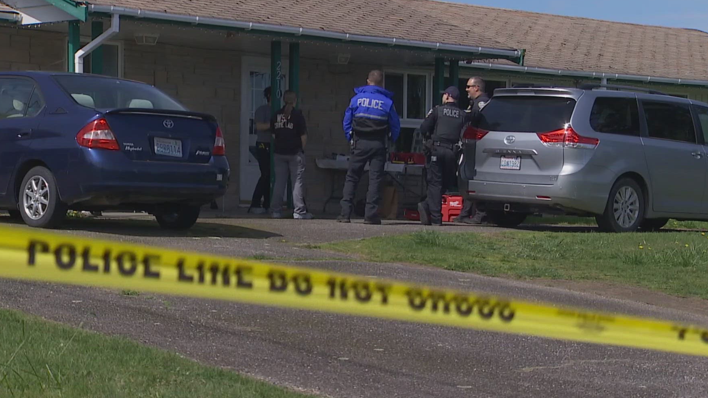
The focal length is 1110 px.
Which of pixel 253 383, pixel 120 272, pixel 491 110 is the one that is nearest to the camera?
pixel 120 272

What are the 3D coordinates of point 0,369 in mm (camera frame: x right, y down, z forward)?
(-1652, 797, 5183)

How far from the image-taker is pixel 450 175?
1374 centimetres

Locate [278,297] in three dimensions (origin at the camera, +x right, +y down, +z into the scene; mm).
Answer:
(-318, 414, 4680)

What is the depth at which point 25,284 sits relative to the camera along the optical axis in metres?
7.28

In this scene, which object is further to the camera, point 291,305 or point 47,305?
point 47,305

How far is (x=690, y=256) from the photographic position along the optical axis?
36.1ft

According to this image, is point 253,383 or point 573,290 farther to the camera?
point 573,290

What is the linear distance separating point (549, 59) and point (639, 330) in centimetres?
1479

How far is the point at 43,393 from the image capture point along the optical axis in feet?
16.0

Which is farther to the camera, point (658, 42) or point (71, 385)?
point (658, 42)

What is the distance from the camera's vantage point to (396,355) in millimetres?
6394

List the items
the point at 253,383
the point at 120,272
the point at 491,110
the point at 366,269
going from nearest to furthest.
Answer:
the point at 120,272 < the point at 253,383 < the point at 366,269 < the point at 491,110

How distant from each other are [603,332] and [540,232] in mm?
6913

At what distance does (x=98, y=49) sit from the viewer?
13.5m

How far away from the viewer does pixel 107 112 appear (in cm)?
949

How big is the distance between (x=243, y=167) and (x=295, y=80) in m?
2.12

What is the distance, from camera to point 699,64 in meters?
23.2

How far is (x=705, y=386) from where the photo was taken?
6323 mm

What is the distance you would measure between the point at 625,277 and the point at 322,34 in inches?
249

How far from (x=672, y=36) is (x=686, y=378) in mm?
20704

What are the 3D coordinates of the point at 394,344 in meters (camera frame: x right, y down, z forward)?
(0.24, 0.87, 6.66)

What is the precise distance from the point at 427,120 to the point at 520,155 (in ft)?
4.53
